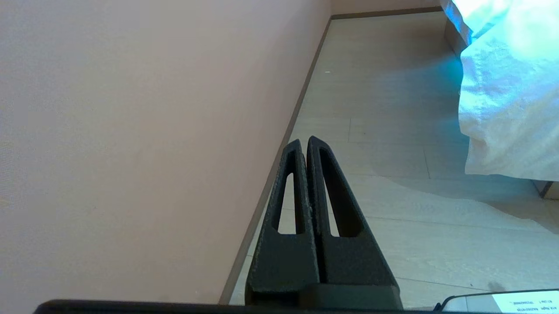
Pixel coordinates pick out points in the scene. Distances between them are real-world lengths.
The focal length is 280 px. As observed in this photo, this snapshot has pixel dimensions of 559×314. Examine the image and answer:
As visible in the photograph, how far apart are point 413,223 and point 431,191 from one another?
0.530 feet

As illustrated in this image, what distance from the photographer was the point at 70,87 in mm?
333

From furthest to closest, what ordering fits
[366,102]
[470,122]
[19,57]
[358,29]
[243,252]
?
[358,29]
[366,102]
[243,252]
[470,122]
[19,57]

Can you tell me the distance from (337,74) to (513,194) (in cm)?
116.8

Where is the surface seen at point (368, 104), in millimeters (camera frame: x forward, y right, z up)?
(1460, 445, 286)

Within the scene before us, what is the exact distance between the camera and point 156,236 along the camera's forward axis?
0.49 m

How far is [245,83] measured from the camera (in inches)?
33.20

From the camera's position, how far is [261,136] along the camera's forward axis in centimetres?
99.4

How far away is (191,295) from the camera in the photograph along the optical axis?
0.60 meters

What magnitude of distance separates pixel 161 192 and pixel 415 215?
2.540ft

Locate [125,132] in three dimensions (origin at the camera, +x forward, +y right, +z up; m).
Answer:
(0.418, -0.233, 0.041)

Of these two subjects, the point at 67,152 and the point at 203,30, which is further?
the point at 203,30

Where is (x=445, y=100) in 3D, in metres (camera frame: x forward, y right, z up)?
(1.362, 0.790, 0.288)

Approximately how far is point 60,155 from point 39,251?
108 mm

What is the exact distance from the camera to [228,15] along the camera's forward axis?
0.72 m

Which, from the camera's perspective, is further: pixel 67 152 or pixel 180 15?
pixel 180 15

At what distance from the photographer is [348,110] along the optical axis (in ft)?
4.74

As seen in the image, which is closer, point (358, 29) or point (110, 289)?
point (110, 289)

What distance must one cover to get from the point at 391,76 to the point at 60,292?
170.4cm

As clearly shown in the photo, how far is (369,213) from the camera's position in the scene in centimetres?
94.1

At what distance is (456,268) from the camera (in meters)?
0.76

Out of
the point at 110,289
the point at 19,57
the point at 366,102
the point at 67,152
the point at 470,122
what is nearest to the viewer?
the point at 19,57

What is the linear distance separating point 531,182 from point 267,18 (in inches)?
41.10
